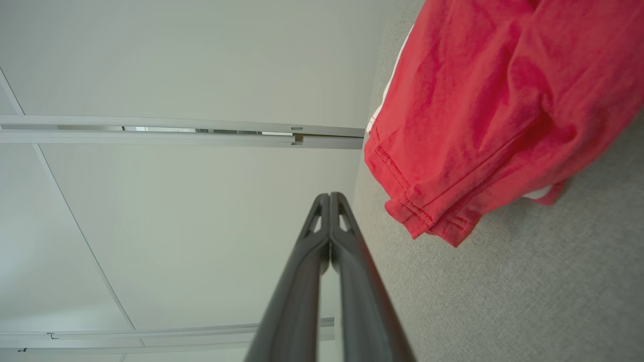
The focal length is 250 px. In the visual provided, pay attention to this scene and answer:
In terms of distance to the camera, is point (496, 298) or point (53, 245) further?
point (53, 245)

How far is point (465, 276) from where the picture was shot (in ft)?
0.666

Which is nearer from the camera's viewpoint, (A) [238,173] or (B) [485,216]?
(B) [485,216]

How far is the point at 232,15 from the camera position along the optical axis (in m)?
0.597

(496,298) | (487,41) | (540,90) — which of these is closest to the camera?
(540,90)

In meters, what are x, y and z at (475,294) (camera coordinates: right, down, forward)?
(0.122, 0.091, 0.193)

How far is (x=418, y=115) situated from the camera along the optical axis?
15.2cm

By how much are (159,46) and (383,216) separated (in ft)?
2.240

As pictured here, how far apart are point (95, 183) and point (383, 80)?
3.039ft

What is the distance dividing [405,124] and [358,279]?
0.121m

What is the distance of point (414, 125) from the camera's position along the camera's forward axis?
155 millimetres

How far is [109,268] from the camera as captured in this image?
976 millimetres

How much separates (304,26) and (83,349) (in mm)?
1766

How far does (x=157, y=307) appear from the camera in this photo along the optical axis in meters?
1.143

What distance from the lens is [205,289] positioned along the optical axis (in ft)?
3.639

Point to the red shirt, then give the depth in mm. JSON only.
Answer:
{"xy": [478, 100], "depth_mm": 116}

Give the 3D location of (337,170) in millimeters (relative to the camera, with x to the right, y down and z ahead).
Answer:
(58, -33, 870)

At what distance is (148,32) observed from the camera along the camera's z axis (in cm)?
59.2
